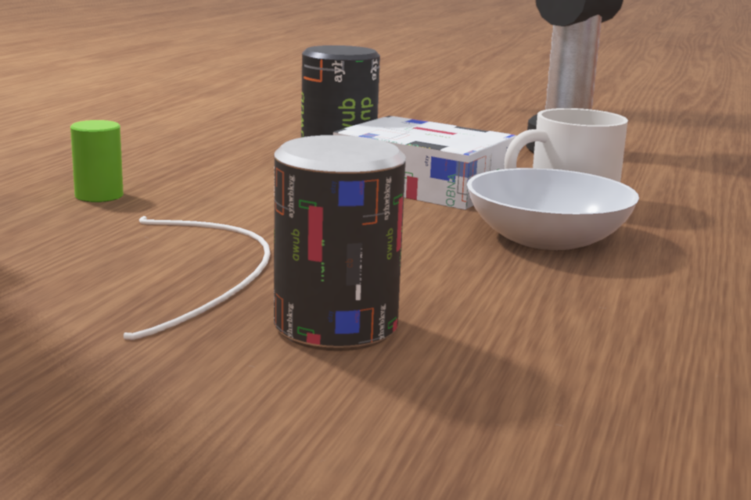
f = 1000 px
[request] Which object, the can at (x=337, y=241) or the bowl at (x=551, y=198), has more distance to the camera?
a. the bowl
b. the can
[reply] a
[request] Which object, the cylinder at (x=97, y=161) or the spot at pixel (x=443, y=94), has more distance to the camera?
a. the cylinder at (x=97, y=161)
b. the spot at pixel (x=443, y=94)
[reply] b
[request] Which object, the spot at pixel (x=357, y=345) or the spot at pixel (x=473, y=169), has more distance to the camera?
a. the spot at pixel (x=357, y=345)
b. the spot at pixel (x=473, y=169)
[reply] b
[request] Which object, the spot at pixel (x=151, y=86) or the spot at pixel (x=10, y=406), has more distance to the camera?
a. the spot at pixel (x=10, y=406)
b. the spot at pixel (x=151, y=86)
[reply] b
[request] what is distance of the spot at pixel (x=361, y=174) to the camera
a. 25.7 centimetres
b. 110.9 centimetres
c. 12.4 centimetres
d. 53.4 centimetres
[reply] d
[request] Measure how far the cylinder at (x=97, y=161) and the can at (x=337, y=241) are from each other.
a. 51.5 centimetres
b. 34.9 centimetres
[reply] b
